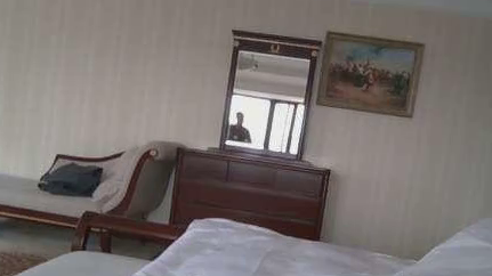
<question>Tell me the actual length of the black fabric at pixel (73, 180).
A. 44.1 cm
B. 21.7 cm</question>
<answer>A</answer>
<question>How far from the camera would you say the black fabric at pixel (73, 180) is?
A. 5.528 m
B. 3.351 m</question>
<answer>B</answer>
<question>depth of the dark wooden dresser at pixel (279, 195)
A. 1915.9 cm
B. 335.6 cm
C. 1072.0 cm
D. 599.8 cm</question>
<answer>B</answer>
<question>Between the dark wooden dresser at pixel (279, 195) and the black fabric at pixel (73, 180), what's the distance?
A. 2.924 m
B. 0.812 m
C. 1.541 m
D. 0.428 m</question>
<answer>C</answer>
